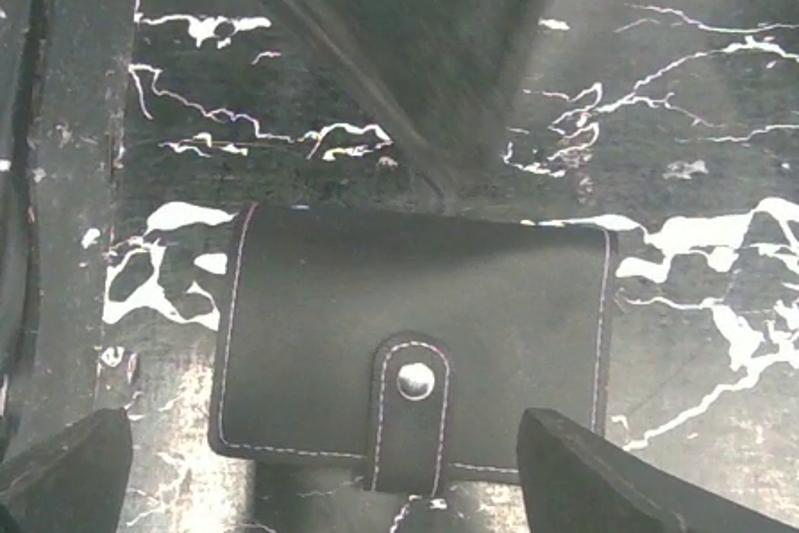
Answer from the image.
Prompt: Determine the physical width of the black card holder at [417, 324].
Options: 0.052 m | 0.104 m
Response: 0.104 m

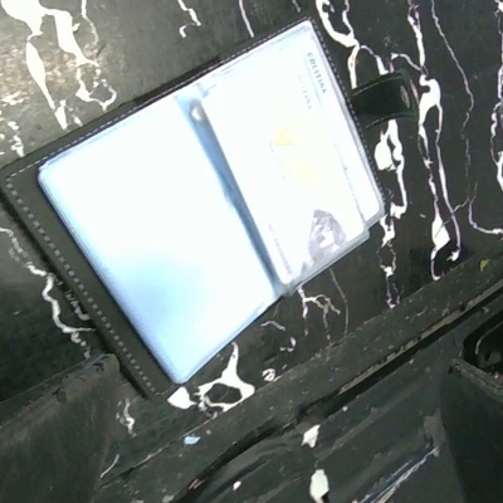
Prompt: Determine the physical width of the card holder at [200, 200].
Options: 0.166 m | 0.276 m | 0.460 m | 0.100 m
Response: 0.100 m

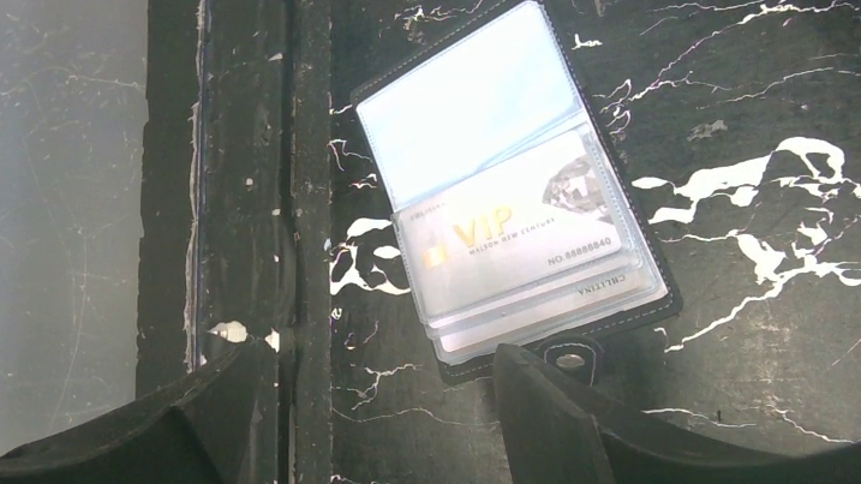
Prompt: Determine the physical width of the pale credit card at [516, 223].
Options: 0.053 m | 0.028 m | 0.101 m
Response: 0.053 m

